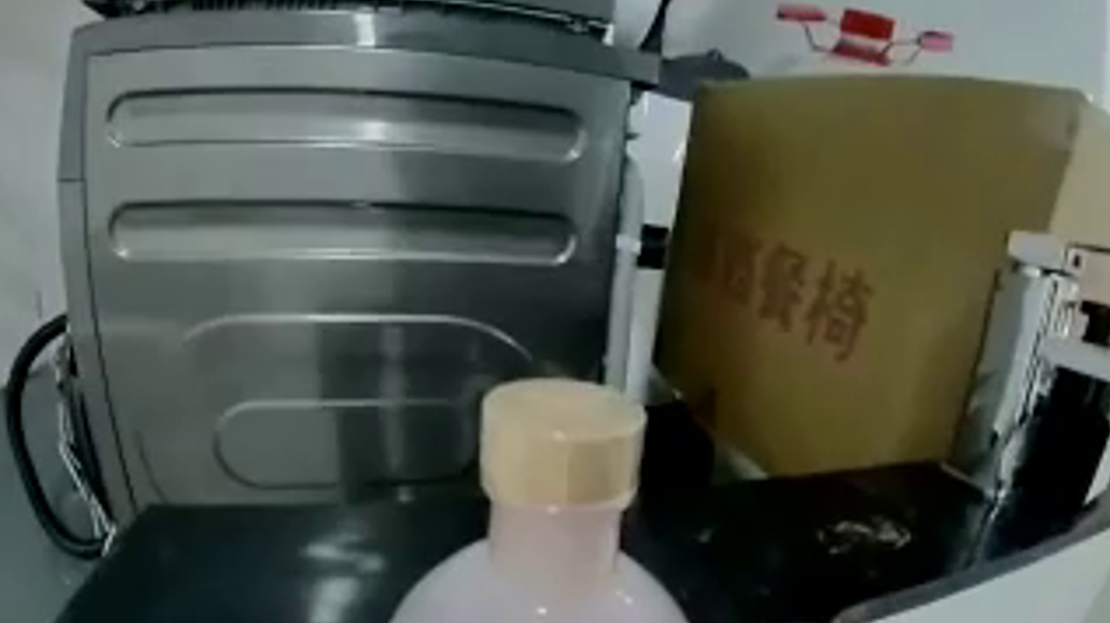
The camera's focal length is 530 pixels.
Does a 20 millimeters opening suffice to grasp the pale cap at column 562, row 442 across its width?
A: Yes
B: No
B
How far away from the viewer does the pale cap at column 562, row 442 sit?
A: 96 millimeters
B: 66 millimeters
C: 141 millimeters
D: 206 millimeters
A
